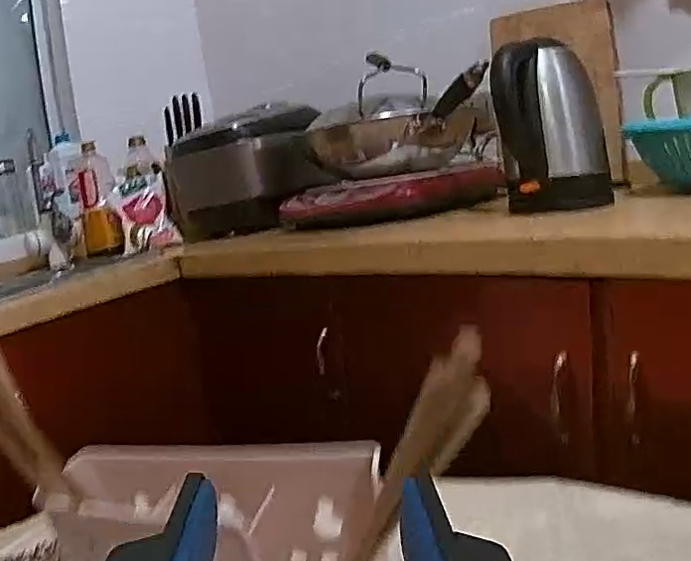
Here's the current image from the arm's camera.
In this picture, how far from the camera is point [415, 158] in m? Reply in plain English. 0.970 m from the camera.
In this picture, how far from the camera is point [257, 372] in m? Reply in plain English. 0.980 m from the camera.
In this picture, how far from the camera is point [143, 429] in m? Reply in plain English. 0.983 m from the camera.
In this picture, how far from the camera is point [671, 239] in m? Reply in plain English. 0.499 m from the camera.
In this picture, how far from the camera is point [32, 15] in m? Reply in plain English. 1.488 m from the camera.
In this picture, how far from the camera is point [614, 92] in m? Reply in plain English. 0.964 m from the camera.
Give an estimate of the distance between point [257, 372] and point [143, 429]. Measure in m. Reply in plain English. Roughly 0.226 m in a straight line.
